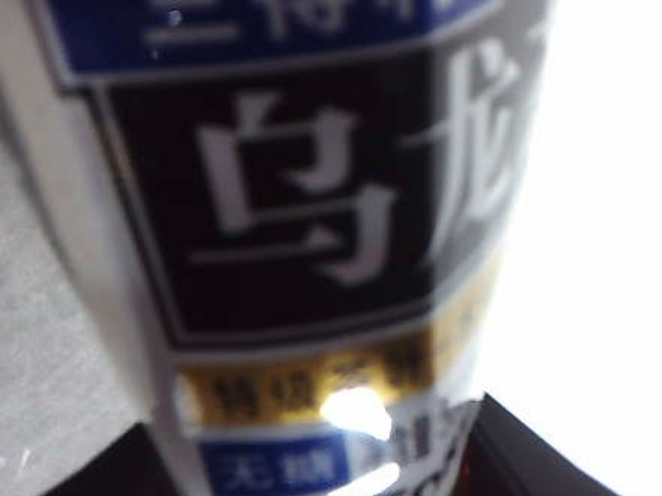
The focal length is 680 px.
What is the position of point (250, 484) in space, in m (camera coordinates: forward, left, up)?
(0.075, 0.009, -0.026)

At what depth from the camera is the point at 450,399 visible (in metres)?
0.083

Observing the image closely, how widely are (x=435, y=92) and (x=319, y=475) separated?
0.042 metres

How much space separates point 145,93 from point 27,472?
1.172 ft

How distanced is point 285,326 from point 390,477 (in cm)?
2.5

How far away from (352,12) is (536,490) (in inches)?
2.34

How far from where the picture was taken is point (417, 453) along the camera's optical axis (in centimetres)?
7.9

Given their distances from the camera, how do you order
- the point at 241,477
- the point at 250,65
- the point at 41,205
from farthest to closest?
the point at 41,205, the point at 241,477, the point at 250,65

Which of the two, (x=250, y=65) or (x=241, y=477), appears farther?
(x=241, y=477)

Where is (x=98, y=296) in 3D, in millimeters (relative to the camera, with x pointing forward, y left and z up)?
(67, 23, -5)

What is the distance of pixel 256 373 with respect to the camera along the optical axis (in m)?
0.067

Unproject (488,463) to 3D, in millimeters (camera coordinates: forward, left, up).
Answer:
(92, -21, -29)

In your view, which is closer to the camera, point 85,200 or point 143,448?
point 85,200

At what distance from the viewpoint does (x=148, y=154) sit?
5.6cm

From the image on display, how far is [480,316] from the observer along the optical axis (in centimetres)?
29.8

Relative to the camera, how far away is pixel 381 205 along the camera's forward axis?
0.062 meters

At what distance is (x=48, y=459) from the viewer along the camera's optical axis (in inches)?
14.41

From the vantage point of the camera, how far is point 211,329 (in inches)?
2.54

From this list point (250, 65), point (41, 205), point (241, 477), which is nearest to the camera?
point (250, 65)

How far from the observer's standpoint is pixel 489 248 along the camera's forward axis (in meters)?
0.393

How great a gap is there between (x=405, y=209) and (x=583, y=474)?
4.6 centimetres

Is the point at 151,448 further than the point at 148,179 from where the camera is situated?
Yes

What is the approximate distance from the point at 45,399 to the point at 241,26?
33.2 cm
